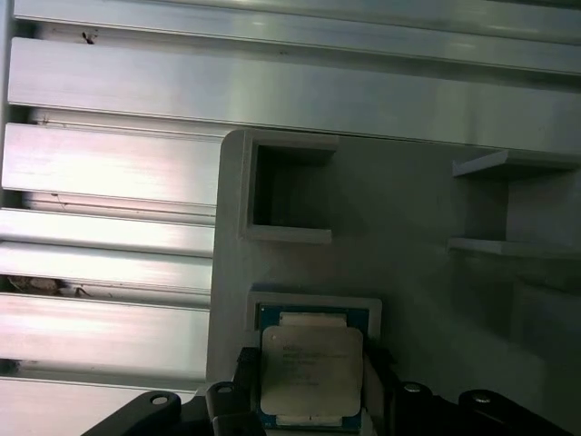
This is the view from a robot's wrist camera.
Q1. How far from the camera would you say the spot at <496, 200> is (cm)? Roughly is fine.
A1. 16 cm.

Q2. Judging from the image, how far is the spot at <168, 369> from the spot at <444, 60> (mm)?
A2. 198 mm.

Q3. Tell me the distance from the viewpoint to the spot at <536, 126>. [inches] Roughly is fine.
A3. 7 in.

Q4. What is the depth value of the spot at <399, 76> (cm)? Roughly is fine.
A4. 17 cm.

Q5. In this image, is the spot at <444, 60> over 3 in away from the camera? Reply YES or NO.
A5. YES.

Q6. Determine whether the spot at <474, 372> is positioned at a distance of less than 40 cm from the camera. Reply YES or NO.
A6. YES.

